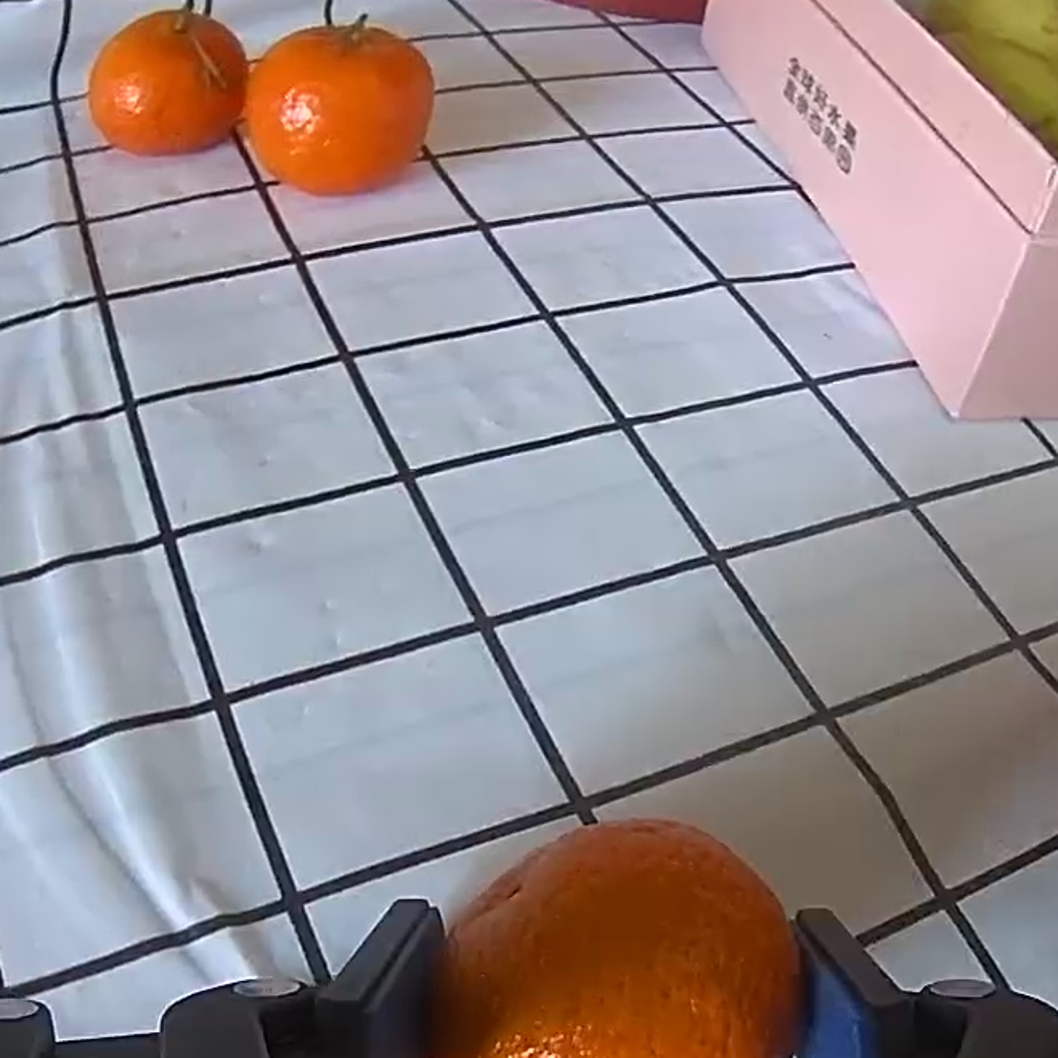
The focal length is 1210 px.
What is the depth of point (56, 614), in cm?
19.7
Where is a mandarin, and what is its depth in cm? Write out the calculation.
Location: (615, 1010)
Edge pixels: (438, 989), (798, 1029)
Size in pixels = sqrt((798 - 438)**2 + (1029 - 989)**2) = 362 px
Actual size ~ 3.9 cm
Distance from the camera = focal length * actual size / size in pixels = 1210 * 3.9 / 362 = 13.0 cm
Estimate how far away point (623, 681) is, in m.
0.206
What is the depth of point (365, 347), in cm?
25.2
